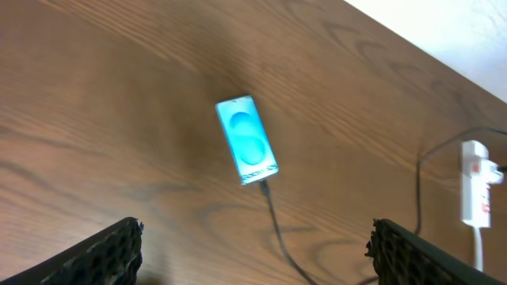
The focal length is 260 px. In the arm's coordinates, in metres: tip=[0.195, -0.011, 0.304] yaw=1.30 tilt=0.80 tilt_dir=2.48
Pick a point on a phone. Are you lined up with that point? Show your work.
Phone: pixel (236, 110)
Where the gripper would land if it went straight down: (176, 217)
Gap right in the image ≈ 0.083 m
Gap up in the image ≈ 0.178 m
Image right, in the arm's axes = (cos(yaw), sin(yaw)) = (cos(1.30), sin(1.30)) = (0.267, 0.964)
Image up, in the arm's axes = (-sin(yaw), cos(yaw)) = (-0.964, 0.267)
Move = gap right × image right + gap up × image up = 0.083 × (0.267, 0.964) + 0.178 × (-0.964, 0.267) = (-0.149, 0.128) m
Goal = tip + move = (0.195, -0.011) + (-0.149, 0.128) = (0.046, 0.117) m
Length of the move = √((-0.149)² + 0.128²) = 0.196 m
Lined up (within 0.02 m)? 0.196 ≥ 0.02, so no
